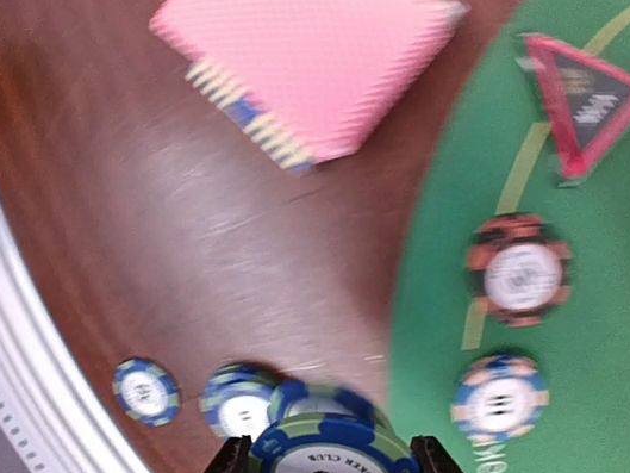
The surface at (120, 117) appears at a camera distance of 17.9 centimeters.
The real-world distance between the surface at (24, 1) and the surface at (541, 454) is approximately 40.1 centimeters.
The estimated depth of the surface at (116, 18) from the camera is 17.4 centimeters.
From the viewpoint of this photo, the surface at (467, 410) is 15.6 centimeters away.
In this image, the depth of the surface at (24, 1) is roughly 18.3 centimeters.
From the look of it, the surface at (244, 380) is 17.5 centimeters from the camera.
The distance between the lens and the surface at (105, 156) is 18.3 centimeters.
Straight-line distance, the surface at (467, 410) to the surface at (120, 117): 21.2 centimeters.
